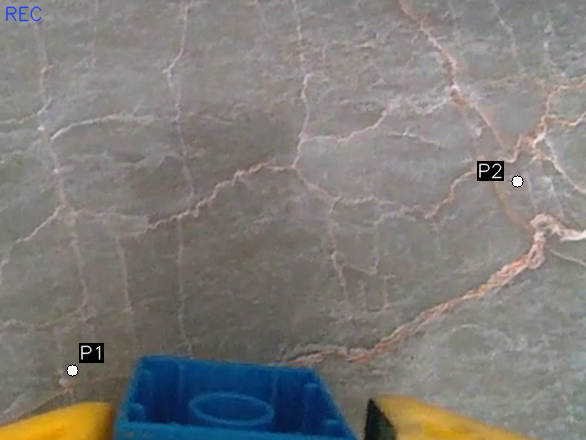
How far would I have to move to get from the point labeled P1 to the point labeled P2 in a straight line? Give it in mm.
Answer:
86 millimeters
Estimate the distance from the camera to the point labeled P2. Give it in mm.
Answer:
118 millimeters
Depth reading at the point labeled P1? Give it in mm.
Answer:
109 millimeters
